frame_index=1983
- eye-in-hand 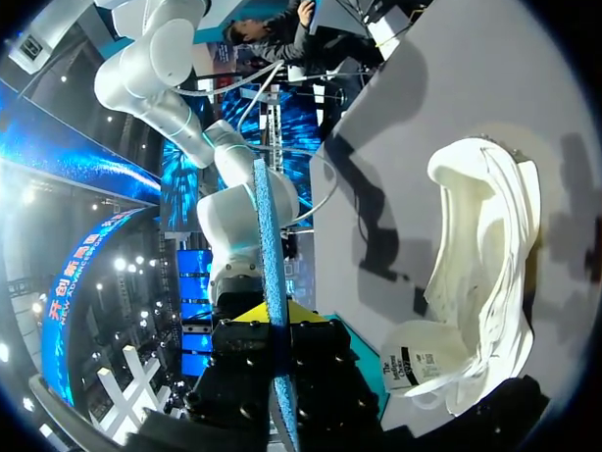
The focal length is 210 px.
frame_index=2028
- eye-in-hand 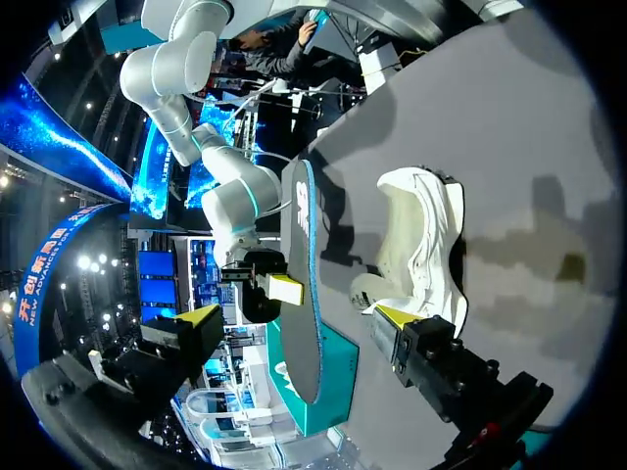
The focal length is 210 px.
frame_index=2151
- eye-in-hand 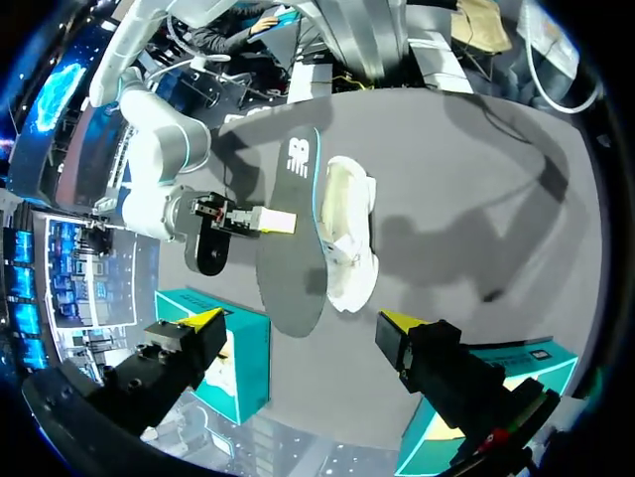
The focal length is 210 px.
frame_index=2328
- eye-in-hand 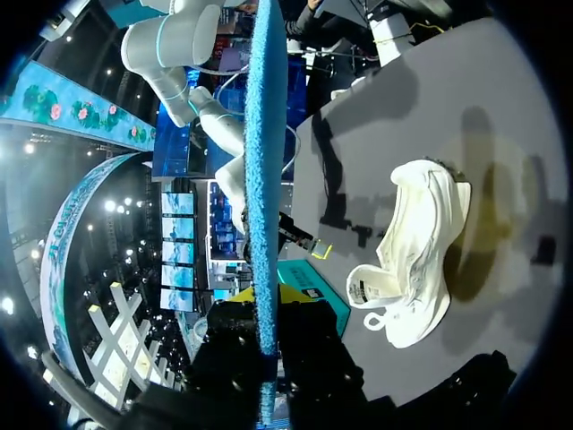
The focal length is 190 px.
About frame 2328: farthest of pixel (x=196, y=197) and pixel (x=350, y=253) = pixel (x=196, y=197)
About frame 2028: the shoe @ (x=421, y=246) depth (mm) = 199
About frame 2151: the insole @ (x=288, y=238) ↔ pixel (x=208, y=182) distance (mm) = 556
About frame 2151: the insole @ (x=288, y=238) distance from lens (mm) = 239
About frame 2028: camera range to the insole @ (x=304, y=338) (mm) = 183
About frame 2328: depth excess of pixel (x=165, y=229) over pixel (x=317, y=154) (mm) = 4883
